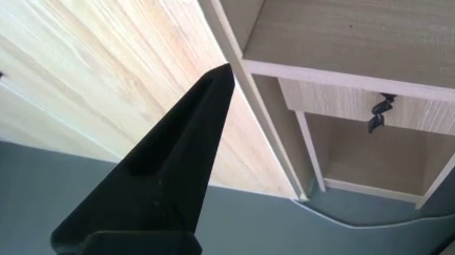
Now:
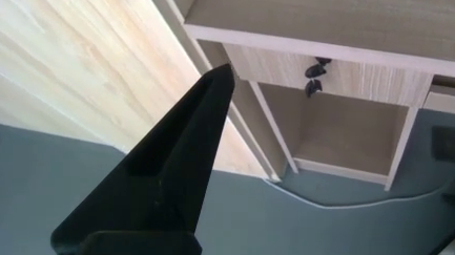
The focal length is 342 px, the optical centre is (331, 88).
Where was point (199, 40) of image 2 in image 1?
[253, 74]
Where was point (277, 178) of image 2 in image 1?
[305, 198]
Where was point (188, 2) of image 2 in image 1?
[246, 36]
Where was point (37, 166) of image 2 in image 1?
[55, 186]
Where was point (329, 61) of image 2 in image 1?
[394, 96]
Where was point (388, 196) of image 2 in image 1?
[418, 216]
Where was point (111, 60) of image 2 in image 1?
[155, 92]
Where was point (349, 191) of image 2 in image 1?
[379, 210]
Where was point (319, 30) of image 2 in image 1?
[392, 67]
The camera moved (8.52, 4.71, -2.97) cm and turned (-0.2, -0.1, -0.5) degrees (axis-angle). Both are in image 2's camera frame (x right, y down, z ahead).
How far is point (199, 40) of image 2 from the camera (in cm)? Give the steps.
Same point in image 1: (253, 74)
Lens distortion: small
With the camera's turn undone = (253, 74) rotated by (0.2, 0.1, 0.5) degrees = (254, 72)
Disparity in x = 254 - 199 = 55 px
Pixels from centre = 254 - 331 = -77 px
Depth = (focal length × move right - pixels from centre × move ahead) / disparity = (342 × 8.52 - (-77) × (-2.97)) / 55 = (2913.84 - 228.69) / 55 = 2685.15 / 55 = 48.8 cm
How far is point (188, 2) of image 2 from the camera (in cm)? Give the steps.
Same point in image 1: (246, 36)
Lens distortion: small
With the camera's turn undone = (246, 36) rotated by (0.2, 0.1, 0.5) degrees = (247, 34)
Disparity in x = 247 - 188 = 59 px
Pixels from centre = 247 - 331 = -84 px
Depth = (focal length × move right - pixels from centre × move ahead) / disparity = (342 × 8.52 - (-84) × (-2.97)) / 59 = (2913.84 - 249.48) / 59 = 2664.36 / 59 = 45.2 cm
